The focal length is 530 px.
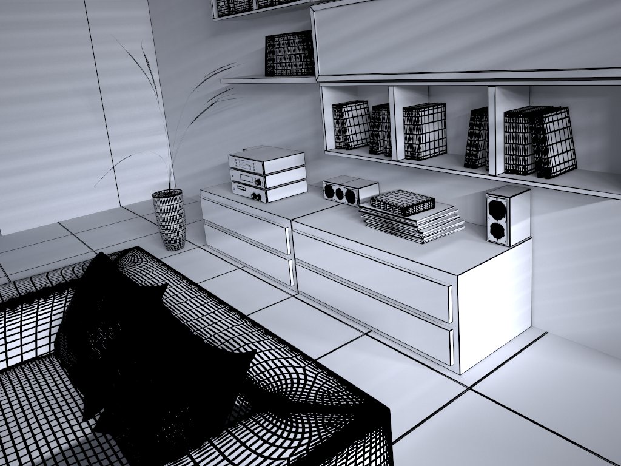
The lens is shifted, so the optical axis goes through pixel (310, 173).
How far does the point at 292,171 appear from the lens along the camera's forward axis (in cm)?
344

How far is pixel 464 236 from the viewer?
99.6 inches

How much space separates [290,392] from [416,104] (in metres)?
1.71

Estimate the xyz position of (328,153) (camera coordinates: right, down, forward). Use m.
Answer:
(0.10, -0.12, 3.06)

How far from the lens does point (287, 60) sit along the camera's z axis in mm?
3274

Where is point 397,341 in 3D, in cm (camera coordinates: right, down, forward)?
(41, 79, 250)

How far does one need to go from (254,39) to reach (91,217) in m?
2.47

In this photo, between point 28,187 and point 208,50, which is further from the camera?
point 28,187

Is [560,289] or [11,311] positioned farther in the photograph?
[560,289]

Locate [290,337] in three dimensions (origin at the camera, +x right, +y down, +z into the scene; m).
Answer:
(-0.10, 0.81, 2.65)

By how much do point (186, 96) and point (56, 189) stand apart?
1482 mm

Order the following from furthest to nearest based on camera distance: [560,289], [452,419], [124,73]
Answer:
[124,73]
[560,289]
[452,419]

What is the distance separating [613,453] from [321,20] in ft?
7.37

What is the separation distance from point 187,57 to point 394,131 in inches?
111

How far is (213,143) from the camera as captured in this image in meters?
4.80

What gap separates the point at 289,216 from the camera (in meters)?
3.07

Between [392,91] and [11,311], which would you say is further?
[392,91]

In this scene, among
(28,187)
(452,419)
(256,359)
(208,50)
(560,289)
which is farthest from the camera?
(28,187)

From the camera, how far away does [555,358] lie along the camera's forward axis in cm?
229

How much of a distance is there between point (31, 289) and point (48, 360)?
28 centimetres

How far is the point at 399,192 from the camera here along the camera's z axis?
2.79 metres

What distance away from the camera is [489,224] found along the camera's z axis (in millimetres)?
2409

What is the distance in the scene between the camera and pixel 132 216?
196 inches
